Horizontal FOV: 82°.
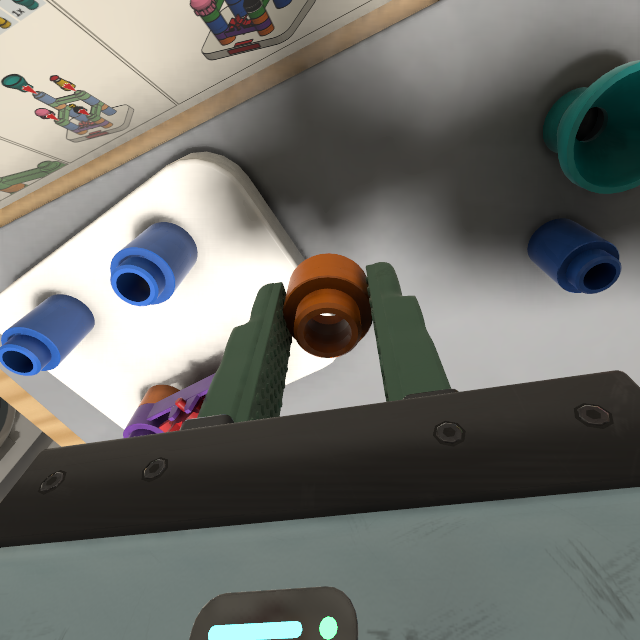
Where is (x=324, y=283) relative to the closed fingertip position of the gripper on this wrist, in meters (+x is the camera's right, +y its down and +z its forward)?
(-0.002, -0.002, -0.022)

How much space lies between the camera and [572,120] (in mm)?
171

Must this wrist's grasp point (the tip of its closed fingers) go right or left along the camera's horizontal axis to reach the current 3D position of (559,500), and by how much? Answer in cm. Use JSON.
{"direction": "right", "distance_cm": 2.6}

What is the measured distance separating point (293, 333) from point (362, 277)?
0.113ft

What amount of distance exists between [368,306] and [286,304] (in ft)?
0.099

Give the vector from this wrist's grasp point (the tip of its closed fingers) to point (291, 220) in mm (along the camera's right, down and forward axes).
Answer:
(-23, -56, 94)

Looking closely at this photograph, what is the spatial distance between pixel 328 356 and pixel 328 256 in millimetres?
39

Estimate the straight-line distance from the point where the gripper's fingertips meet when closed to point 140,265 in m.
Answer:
0.099

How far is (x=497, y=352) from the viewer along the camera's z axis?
303 mm

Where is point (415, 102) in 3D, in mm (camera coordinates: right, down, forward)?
(54, -123, 207)

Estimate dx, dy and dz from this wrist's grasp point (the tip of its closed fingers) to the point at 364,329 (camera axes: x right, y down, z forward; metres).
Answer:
(0.014, 0.014, -0.012)

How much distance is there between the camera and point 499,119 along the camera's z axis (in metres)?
0.211

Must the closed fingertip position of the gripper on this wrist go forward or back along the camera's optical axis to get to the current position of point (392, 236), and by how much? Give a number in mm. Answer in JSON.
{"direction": "forward", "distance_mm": 98}

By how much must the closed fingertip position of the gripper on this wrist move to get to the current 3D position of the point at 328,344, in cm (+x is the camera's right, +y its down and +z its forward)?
(0.0, 2.0, -1.5)

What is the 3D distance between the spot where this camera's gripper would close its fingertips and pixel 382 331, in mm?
51

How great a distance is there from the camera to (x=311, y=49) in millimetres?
202

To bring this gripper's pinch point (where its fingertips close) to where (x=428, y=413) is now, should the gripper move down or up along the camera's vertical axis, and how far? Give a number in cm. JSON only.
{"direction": "down", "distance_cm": 2.6}

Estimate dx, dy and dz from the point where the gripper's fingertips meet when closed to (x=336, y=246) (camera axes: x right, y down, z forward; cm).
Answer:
(0.8, -4.0, 10.3)

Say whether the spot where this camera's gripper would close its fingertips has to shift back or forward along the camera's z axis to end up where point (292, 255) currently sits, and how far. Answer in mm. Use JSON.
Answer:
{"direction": "forward", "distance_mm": 83}

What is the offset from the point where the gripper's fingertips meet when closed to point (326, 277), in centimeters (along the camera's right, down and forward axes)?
(-0.1, -0.4, -2.3)
